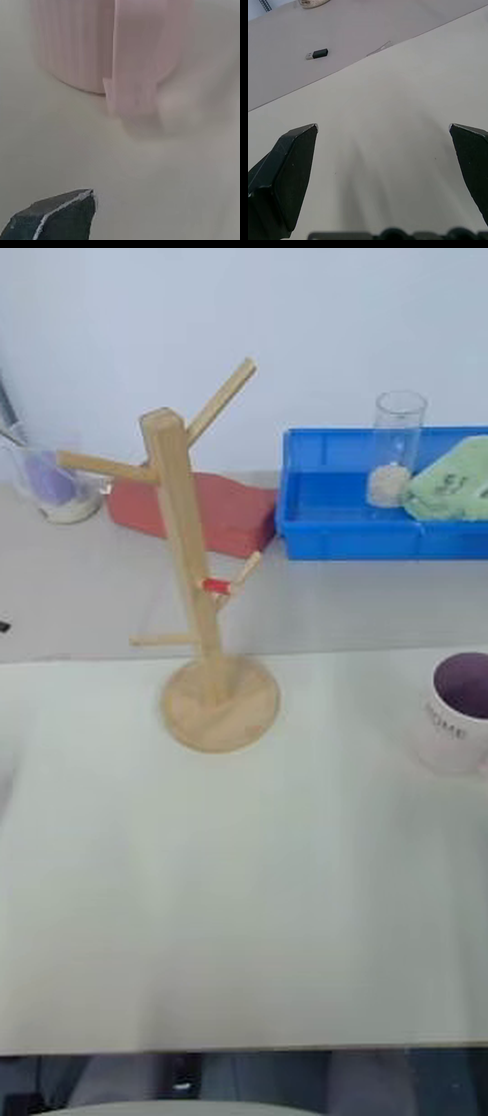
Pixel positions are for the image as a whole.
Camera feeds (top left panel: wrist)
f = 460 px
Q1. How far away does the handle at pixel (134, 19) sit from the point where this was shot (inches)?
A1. approx. 6.1 inches

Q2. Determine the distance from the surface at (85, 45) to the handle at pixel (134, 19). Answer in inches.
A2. approx. 1.6 inches

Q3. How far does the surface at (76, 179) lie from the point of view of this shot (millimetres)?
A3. approx. 190 millimetres

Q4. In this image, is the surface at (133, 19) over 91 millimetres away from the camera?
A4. yes

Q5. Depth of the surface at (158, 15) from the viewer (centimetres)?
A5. approx. 15.6 centimetres

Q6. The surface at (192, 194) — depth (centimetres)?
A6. approx. 18.7 centimetres

